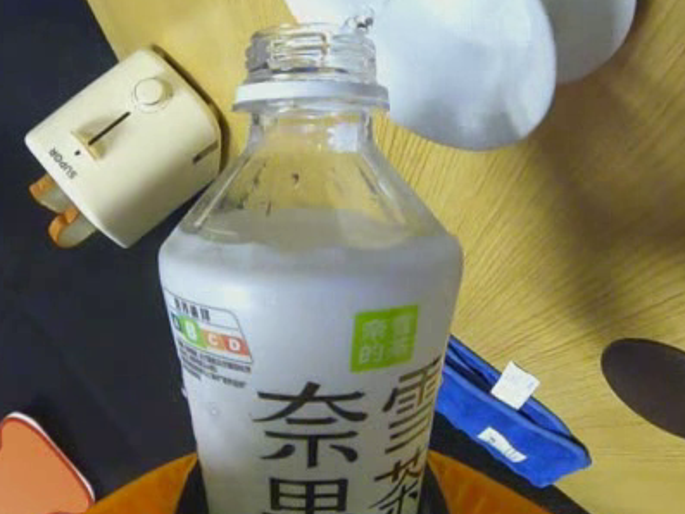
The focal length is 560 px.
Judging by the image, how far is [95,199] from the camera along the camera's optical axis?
459 millimetres

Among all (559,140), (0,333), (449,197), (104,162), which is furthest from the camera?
(0,333)

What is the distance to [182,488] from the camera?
0.399 ft

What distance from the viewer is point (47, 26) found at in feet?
2.338

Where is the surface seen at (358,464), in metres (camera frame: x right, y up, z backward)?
(0.003, -0.045, -0.099)

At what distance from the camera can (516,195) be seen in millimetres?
276

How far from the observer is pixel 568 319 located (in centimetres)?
32.4

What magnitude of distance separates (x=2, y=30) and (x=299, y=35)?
2.781 feet

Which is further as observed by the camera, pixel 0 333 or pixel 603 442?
pixel 0 333

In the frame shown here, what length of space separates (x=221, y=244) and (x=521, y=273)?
277 mm

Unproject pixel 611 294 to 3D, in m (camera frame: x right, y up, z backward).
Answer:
(0.142, -0.023, -0.266)

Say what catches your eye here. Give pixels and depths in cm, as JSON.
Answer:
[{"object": "tilted bottle", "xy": [311, 361], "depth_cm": 8.9}]

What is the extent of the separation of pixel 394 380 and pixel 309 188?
0.136 feet

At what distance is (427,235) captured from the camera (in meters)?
0.097

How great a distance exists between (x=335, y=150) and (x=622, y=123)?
137 millimetres

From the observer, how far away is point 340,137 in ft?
0.334

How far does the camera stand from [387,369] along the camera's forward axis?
9.4 centimetres

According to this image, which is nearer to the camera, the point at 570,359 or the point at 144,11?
the point at 570,359
